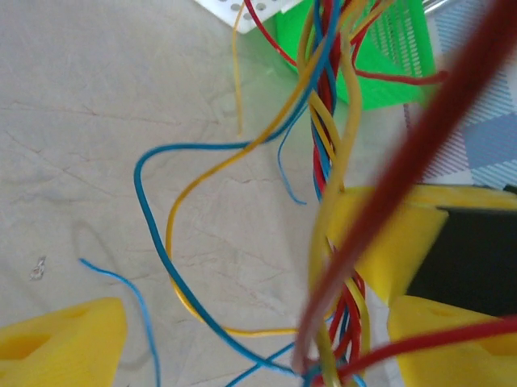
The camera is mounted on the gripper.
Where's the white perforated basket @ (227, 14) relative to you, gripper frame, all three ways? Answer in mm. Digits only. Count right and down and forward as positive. [-23, -94, +249]
